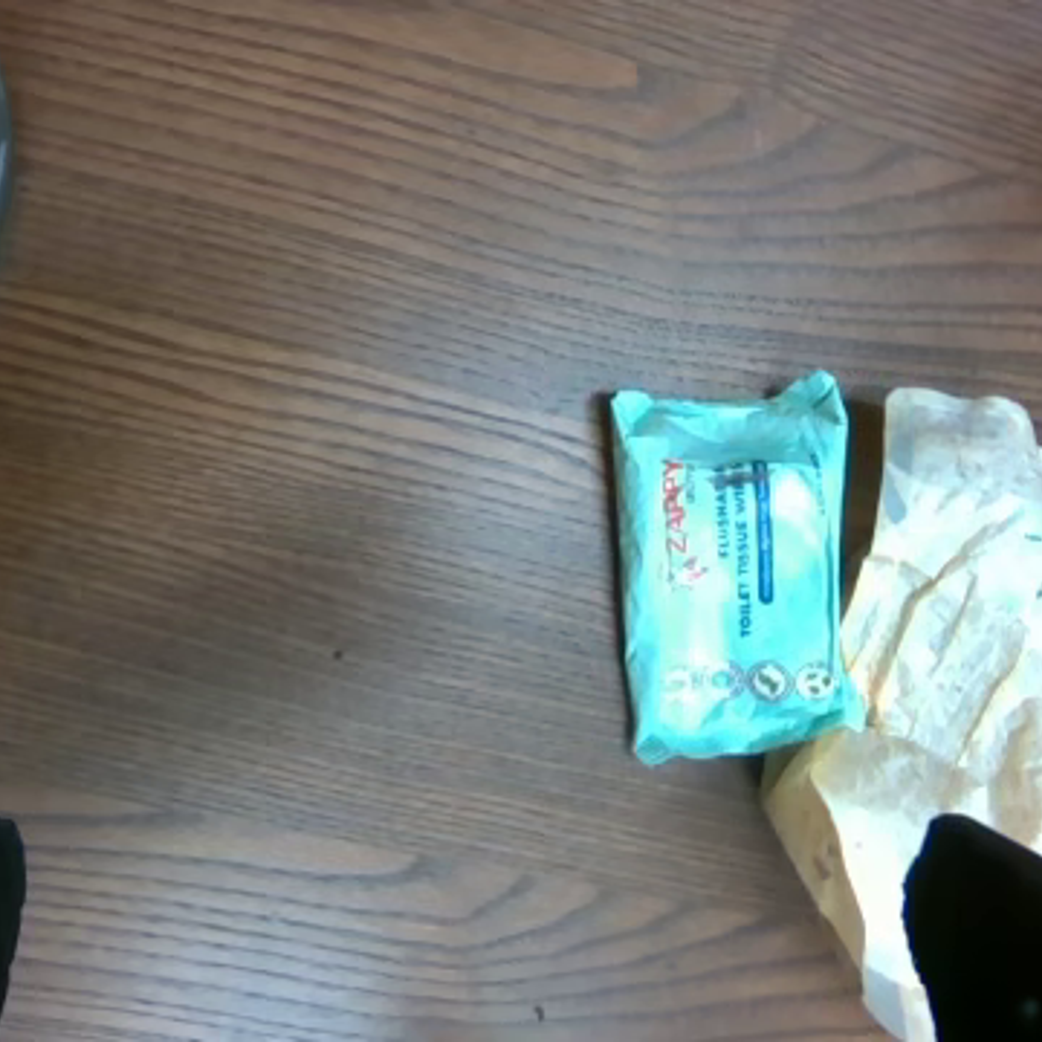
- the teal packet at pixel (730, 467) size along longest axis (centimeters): 11.8
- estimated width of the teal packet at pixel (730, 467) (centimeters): 6.9
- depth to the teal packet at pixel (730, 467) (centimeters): 30.6
